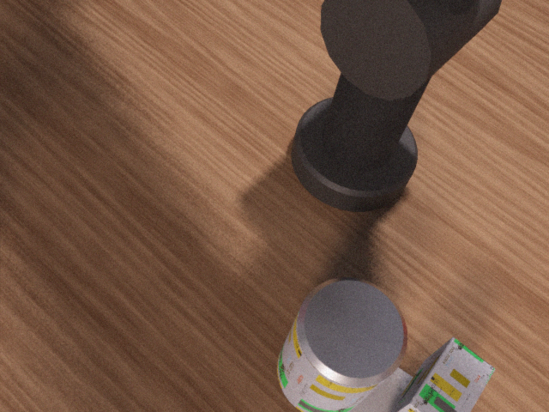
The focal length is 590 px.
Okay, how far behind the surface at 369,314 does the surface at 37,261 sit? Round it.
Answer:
4 in.
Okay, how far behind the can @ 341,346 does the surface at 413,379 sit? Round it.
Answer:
4 in.
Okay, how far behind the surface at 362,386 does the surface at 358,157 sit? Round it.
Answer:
6 in.
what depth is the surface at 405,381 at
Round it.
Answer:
Approximately 19 in.
